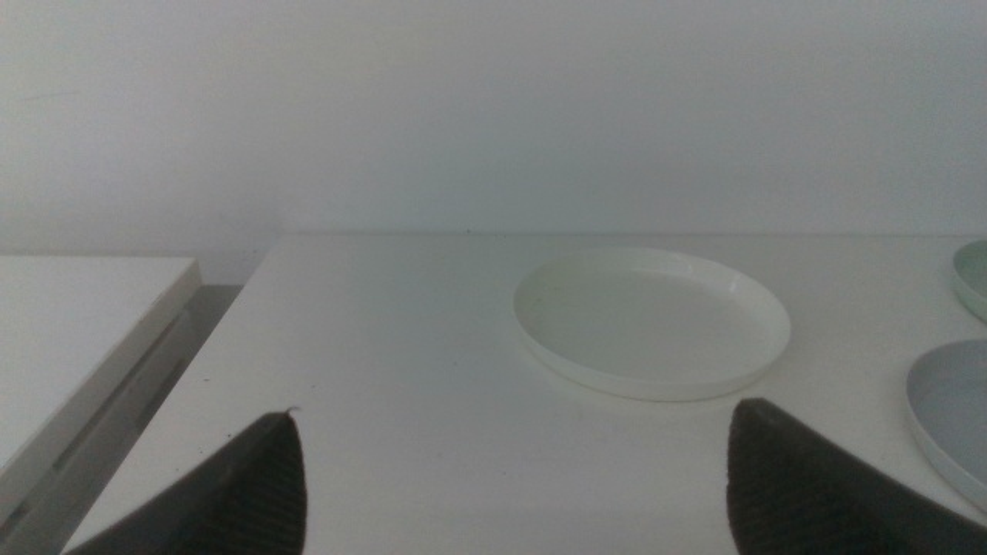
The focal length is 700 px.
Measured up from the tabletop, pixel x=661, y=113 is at 0.11 meters.
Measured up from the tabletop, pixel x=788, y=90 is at 0.13 meters.
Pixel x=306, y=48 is 0.16 meters above the tabletop.
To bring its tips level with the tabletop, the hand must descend 0.17 meters.
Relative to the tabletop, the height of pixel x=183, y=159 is 0.06 meters.
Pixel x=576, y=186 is 0.04 meters above the tabletop.
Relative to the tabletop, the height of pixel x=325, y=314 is 0.00 meters.
